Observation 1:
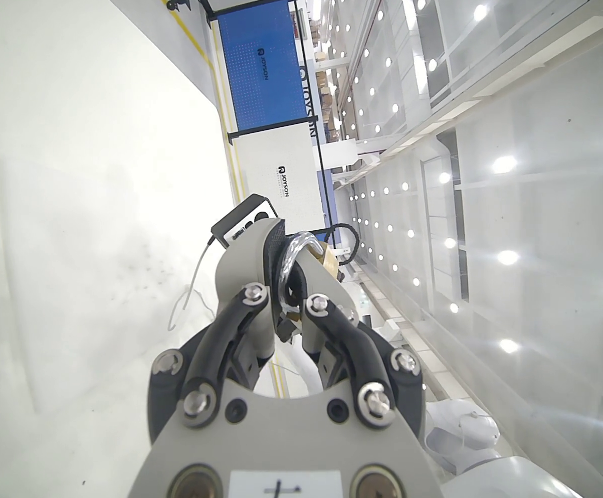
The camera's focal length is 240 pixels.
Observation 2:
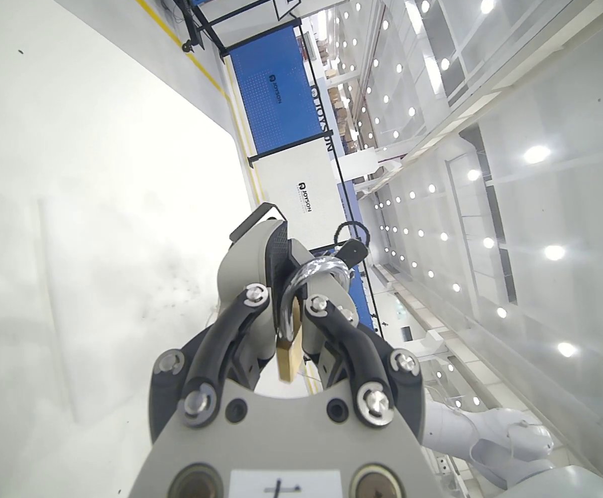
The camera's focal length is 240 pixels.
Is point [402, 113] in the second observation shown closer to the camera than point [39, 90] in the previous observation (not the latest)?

no

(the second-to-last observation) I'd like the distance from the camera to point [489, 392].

6.81 m

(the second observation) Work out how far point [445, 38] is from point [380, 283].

7.67 m

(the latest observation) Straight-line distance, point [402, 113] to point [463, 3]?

3.41 m

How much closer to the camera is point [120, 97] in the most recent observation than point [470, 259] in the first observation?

6.81 m

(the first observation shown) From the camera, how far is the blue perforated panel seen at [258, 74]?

2.77 m

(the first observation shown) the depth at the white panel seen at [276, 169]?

3.00 m

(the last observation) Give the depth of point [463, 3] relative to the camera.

5.21 m

